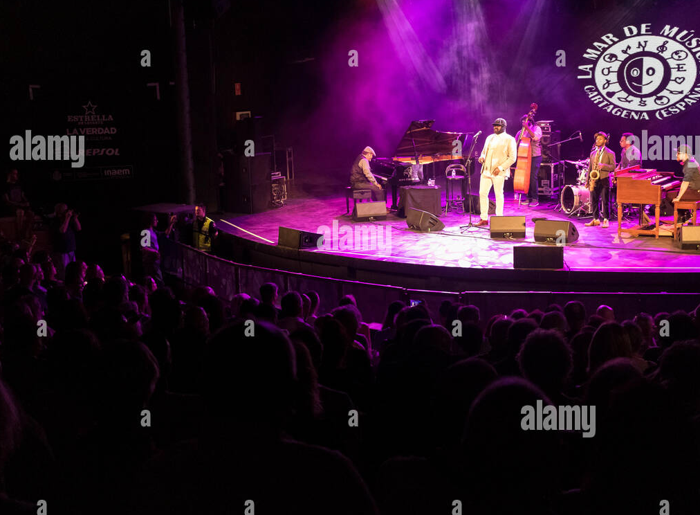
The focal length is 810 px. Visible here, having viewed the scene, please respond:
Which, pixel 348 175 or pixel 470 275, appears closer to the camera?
pixel 470 275

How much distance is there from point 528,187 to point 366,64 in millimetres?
5304

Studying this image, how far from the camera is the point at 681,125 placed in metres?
16.1

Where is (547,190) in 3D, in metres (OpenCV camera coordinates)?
(3.93, -1.34, 16.13)

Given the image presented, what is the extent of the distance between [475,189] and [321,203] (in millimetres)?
3446

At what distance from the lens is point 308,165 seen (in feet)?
65.1

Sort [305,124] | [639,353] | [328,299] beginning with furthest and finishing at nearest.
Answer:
1. [305,124]
2. [328,299]
3. [639,353]

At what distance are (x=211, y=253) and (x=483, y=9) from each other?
8.95 metres

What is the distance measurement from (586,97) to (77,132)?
10.2 metres

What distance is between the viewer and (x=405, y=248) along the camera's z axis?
1262 centimetres

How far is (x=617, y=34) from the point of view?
644 inches

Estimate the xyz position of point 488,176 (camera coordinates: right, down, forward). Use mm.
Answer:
(2278, -1334, 13333)

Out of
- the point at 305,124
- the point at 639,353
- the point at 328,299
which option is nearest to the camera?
the point at 639,353

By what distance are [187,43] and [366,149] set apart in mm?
4311

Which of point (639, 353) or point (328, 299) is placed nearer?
point (639, 353)

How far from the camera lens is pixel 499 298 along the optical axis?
338 inches

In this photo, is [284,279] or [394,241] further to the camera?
[394,241]

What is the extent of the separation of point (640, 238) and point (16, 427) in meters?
11.9

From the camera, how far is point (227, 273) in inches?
414

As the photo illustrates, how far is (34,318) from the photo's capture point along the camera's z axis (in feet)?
14.3

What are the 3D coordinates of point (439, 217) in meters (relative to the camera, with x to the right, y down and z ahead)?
(1.70, -0.76, 15.35)

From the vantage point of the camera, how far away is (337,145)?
20.0 m

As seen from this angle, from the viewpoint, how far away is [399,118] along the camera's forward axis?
19570 mm
